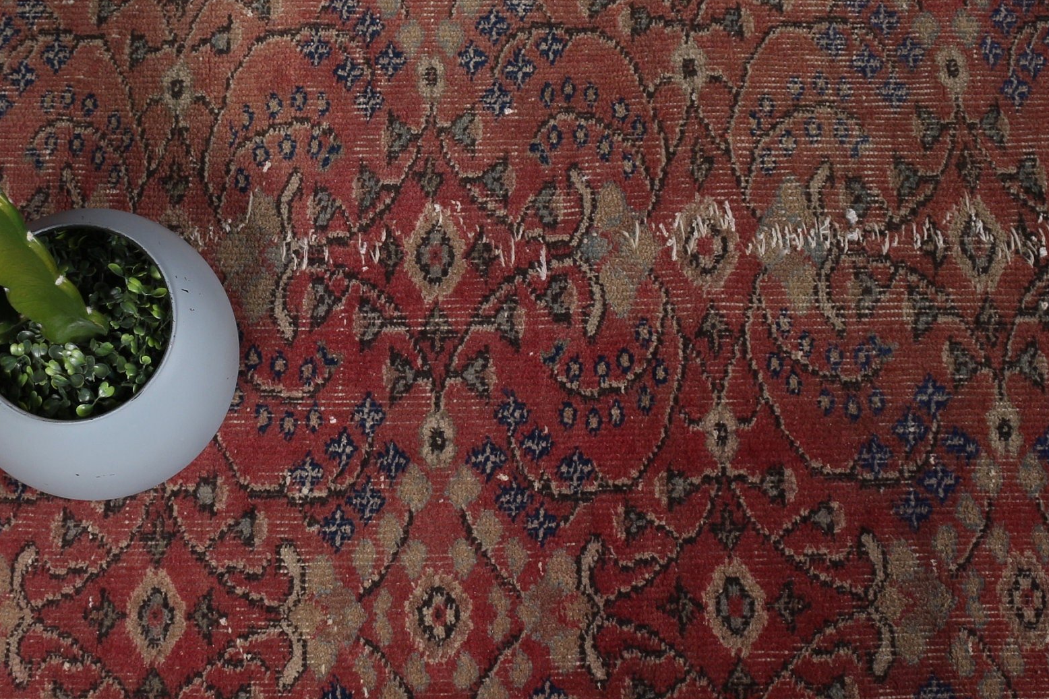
- please estimate depth for the round planter
I need it in inches.
- 37.6 inches.
